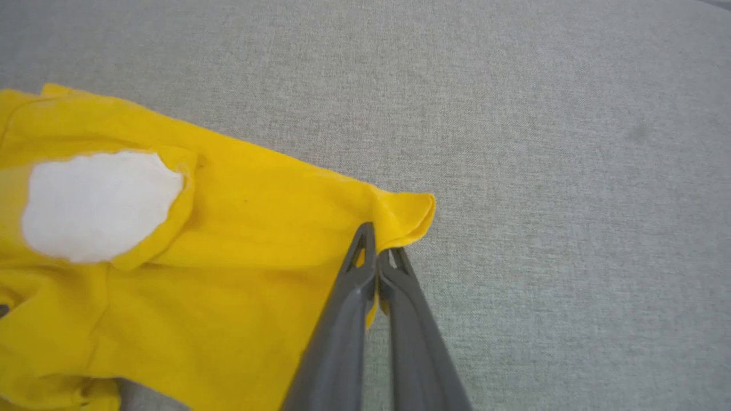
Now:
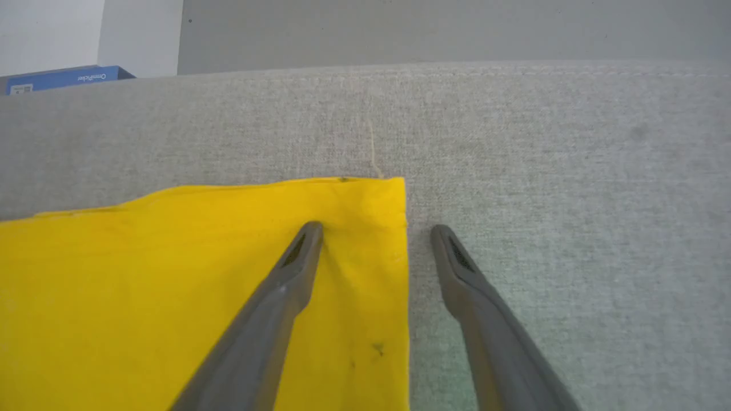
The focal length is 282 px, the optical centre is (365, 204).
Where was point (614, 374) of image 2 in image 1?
[429, 33]
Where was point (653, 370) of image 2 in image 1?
[452, 33]
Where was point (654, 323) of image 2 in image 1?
[453, 17]
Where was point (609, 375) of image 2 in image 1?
[426, 33]
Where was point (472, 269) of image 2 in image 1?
on the gripper
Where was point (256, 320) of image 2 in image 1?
on the gripper
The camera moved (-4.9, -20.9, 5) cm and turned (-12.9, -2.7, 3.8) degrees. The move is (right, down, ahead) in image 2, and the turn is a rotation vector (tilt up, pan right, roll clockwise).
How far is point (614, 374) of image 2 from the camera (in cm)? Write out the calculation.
In image 1: (429, 33)
Lens distortion: too large to triangulate
Depth: about 9.7 cm
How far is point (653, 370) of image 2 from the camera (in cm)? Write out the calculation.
In image 1: (452, 33)
Lens distortion: too large to triangulate
Depth: about 9.6 cm
